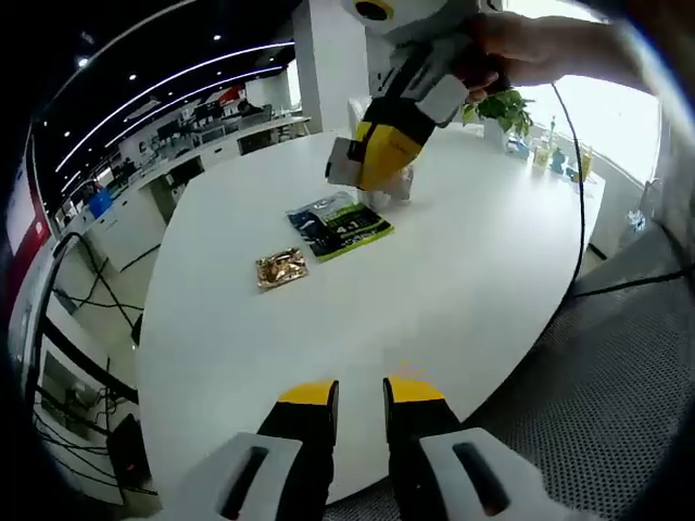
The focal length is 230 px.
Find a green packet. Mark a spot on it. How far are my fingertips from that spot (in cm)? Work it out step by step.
Where the fingertips would meet: pixel (353, 362), depth ~ 12.4 cm
Green packet: pixel (333, 225), depth ~ 33.6 cm
Ahead = object depth - fingertip depth = 33.6 - 12.4 = 21.2 cm
Right of the fingertips ~ -3.3 cm
Down from the fingertips ~ -12.3 cm
Straight-line distance = sqrt(ahead**2 + right**2 + down**2) = sqrt(21.2**2 + (-3.3)**2 + (-12.3)**2) = 24.7 cm
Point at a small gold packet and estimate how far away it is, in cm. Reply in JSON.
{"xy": [280, 268], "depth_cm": 28.1}
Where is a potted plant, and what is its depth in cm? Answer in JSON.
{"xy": [503, 113], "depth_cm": 67.0}
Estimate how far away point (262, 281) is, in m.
0.27
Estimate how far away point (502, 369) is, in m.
0.17
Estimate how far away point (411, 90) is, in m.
0.10
